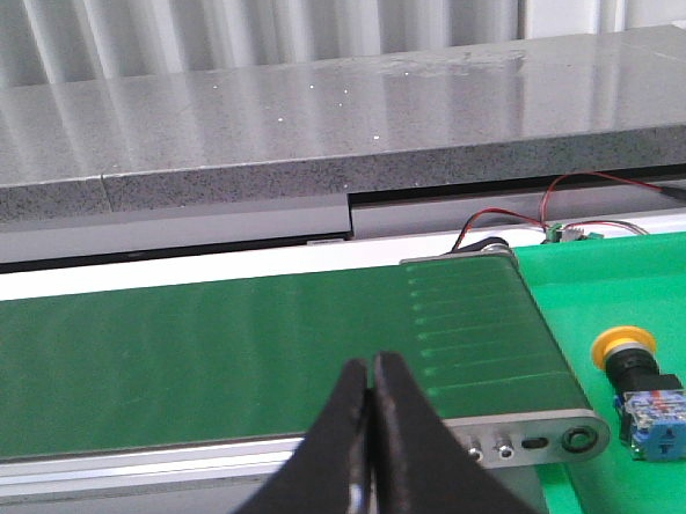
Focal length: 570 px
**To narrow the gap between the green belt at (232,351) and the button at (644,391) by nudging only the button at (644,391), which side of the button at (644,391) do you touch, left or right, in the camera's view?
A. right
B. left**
A

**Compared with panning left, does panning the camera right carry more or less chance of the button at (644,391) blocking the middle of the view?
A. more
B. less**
A

